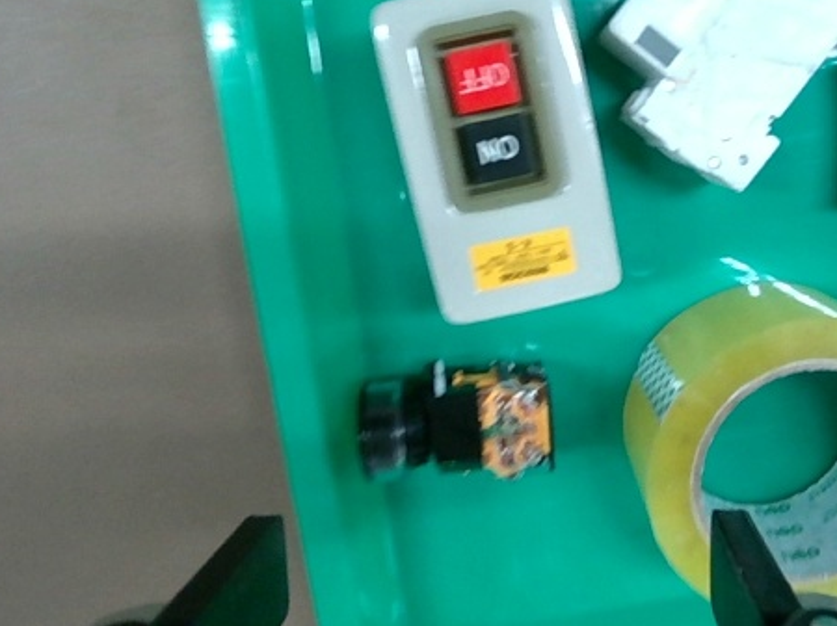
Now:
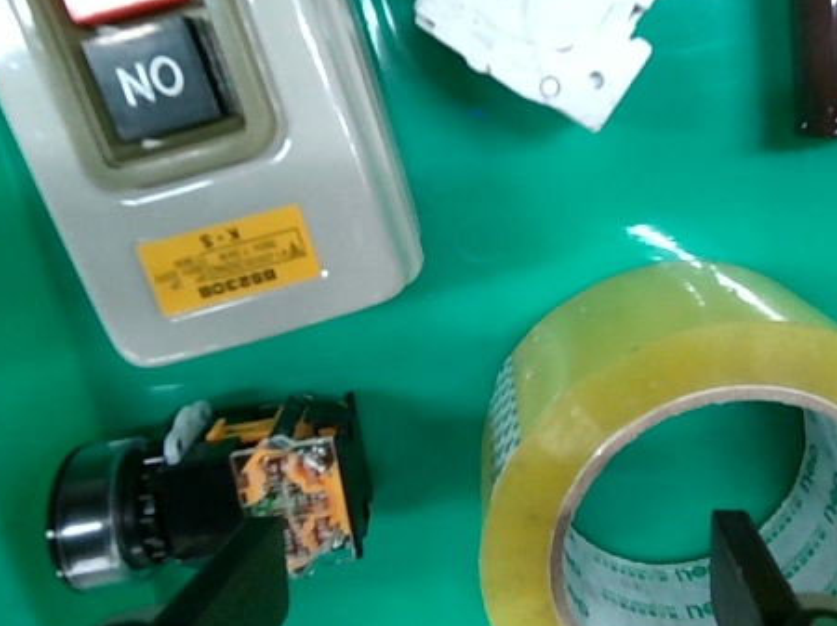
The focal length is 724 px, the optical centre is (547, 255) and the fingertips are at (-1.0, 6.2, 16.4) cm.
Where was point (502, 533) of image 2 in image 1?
[665, 450]
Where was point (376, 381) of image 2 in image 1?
[556, 354]
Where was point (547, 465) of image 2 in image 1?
[698, 405]
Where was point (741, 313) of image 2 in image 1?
[825, 313]
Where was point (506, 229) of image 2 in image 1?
[658, 253]
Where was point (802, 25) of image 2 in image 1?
out of view
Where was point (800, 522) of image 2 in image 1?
out of view
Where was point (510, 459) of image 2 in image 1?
[675, 400]
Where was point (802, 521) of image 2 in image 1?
out of view
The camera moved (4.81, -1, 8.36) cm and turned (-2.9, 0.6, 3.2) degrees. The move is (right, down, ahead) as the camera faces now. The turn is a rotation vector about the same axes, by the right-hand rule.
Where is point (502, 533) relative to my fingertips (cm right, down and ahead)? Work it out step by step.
Same point in image 1: (665, 450)
Lens distortion: small
With the camera's turn undone = (665, 450) rotated by (2.9, -0.6, -3.2) degrees = (665, 404)
Shift in x = 665 - 502 = 163 px
Pixels from centre = 665 - 547 = 118 px
Depth = (focal length · move right - pixels from centre · move ahead) / shift = (724 · 4.81 - 118 · 8.36) / 163 = (3482.44 - 986.48) / 163 = 2495.96 / 163 = 15.3 cm
Right of the camera = (x - centre x) · depth / focal length = (502 - 547) · 15.3 / 724 = -1.0 cm
Down from the camera = (y - centre y) · depth / focal length = (533 - 255) · 15.3 / 724 = 5.9 cm
Offset = (right, down, depth) - fingertips = (-1.0, 5.9, 15.3) - (-1.0, 6.2, 16.4) = (0.0, -0.3, -1.1) cm
Would closing now pinch that exact spot? yes
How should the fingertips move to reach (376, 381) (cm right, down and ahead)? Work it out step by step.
Same point in image 1: (556, 354)
Lens distortion: small
With the camera's turn undone = (556, 354) rotated by (2.9, -0.6, -3.2) degrees = (553, 316)
Shift in x = 553 - 376 = 177 px
Pixels from centre = 553 - 547 = 6 px
Depth = (focal length · move right - pixels from centre · move ahead) / shift = (724 · 4.81 - 6 · 8.36) / 177 = (3482.44 - 50.16) / 177 = 3432.28 / 177 = 19.4 cm
Right of the camera = (x - centre x) · depth / focal length = (376 - 547) · 19.4 / 724 = -4.6 cm
Down from the camera = (y - centre y) · depth / focal length = (381 - 255) · 19.4 / 724 = 3.4 cm
Offset = (right, down, depth) - fingertips = (-4.6, 3.4, 19.4) - (-1.0, 6.2, 16.4) = (-3.6, -2.8, 3.0) cm
Would closing now pinch that exact spot? no
